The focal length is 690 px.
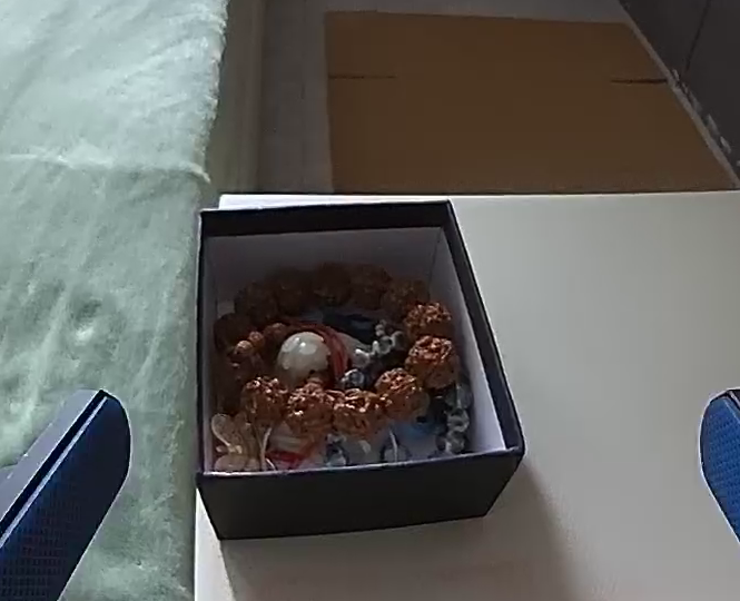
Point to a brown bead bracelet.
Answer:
(341,401)

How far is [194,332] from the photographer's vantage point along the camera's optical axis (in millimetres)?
310

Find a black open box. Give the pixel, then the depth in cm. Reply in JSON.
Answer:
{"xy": [363, 490], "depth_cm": 21.5}

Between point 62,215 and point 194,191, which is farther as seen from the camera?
point 194,191

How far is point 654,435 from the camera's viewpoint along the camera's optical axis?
279 millimetres

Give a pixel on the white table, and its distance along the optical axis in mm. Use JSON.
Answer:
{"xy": [686, 423], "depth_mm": 282}

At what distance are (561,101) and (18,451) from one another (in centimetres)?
110.8

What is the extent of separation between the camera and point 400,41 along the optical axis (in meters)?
1.25

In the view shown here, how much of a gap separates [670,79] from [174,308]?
1.23 m

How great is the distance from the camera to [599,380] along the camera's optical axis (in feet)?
0.97

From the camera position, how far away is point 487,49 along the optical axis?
4.093 feet

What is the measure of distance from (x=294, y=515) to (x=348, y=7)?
1.28 m

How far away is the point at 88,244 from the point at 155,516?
0.482ft

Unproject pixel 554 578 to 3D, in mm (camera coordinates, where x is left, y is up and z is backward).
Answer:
(-68, -108, -240)

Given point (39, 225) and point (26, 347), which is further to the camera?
point (39, 225)

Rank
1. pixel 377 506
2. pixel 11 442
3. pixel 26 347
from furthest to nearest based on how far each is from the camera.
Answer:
pixel 26 347 → pixel 11 442 → pixel 377 506

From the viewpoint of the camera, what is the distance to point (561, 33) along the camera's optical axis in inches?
51.22

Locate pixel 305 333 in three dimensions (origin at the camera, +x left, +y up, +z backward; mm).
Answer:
(25, -13, -263)

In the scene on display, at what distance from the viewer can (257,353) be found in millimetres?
254

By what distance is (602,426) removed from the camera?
0.28 metres
